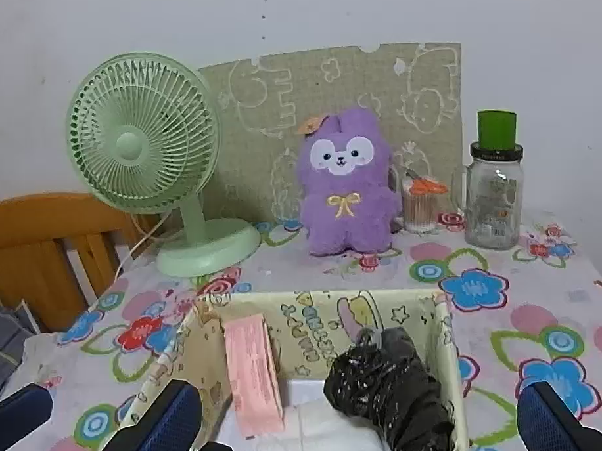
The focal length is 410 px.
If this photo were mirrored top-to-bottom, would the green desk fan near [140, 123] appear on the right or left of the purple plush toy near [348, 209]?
left
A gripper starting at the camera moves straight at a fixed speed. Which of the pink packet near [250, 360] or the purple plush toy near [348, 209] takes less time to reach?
the pink packet
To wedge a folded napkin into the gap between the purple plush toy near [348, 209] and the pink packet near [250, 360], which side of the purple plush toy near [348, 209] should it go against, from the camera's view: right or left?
left
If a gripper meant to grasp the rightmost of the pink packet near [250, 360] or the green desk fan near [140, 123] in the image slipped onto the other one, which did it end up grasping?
the green desk fan
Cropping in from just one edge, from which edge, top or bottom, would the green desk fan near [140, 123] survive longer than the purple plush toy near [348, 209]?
bottom
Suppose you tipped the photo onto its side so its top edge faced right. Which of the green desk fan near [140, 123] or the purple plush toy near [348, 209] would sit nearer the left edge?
the purple plush toy
